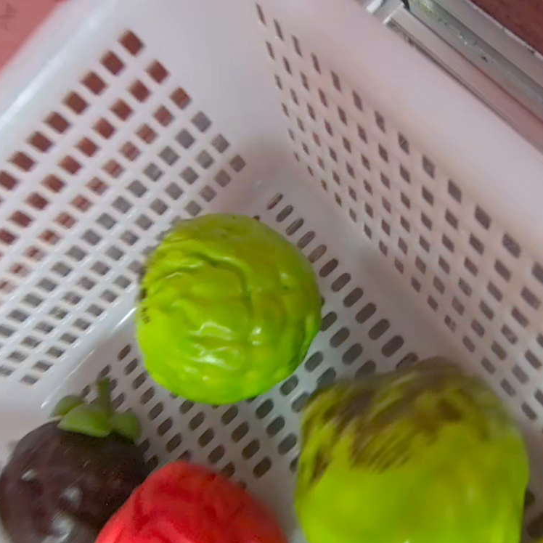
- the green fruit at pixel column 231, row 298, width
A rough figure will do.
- ~69 mm
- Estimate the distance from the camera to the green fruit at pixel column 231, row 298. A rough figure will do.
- ~177 mm
